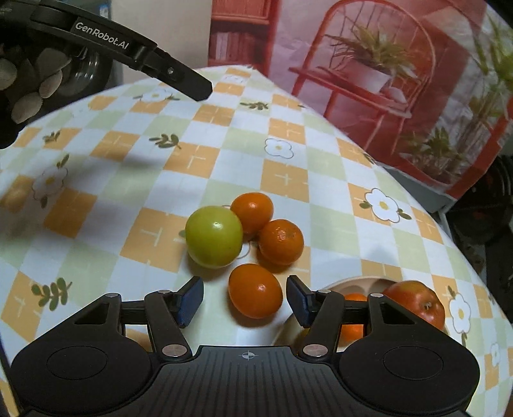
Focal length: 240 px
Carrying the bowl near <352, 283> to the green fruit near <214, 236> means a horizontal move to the left in the frame.
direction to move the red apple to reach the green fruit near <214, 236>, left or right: left
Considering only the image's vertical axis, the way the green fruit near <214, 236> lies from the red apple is up.
